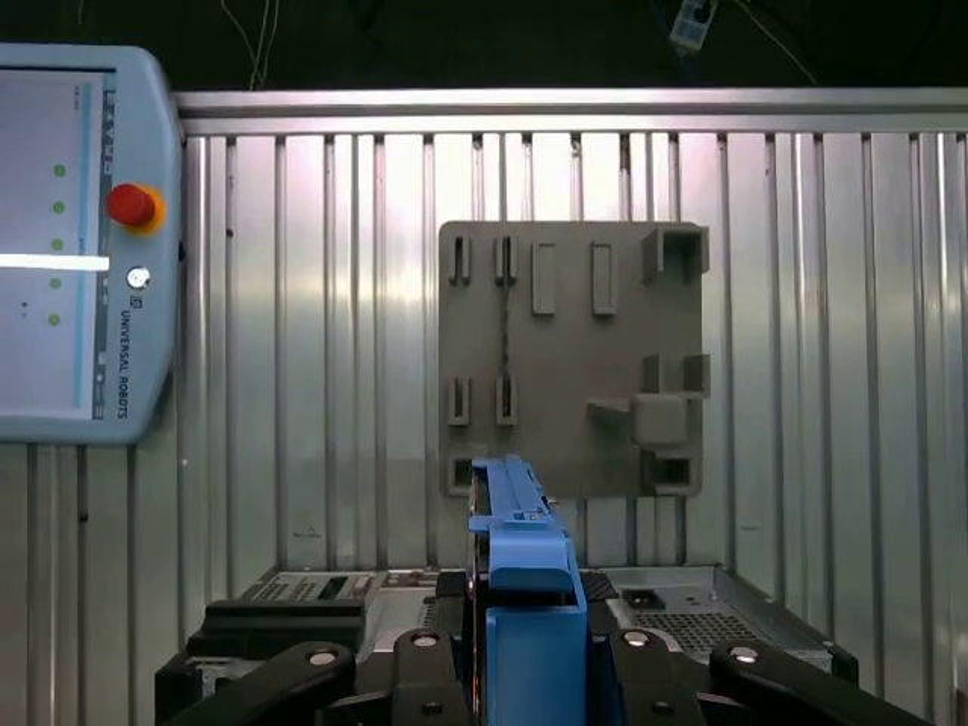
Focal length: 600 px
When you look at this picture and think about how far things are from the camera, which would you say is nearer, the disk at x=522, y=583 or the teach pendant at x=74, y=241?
Should be the disk.
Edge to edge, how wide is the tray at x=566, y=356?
About 20.1 centimetres, judging by the image.
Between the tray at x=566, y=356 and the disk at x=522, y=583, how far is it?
Estimated: 35.3 centimetres.
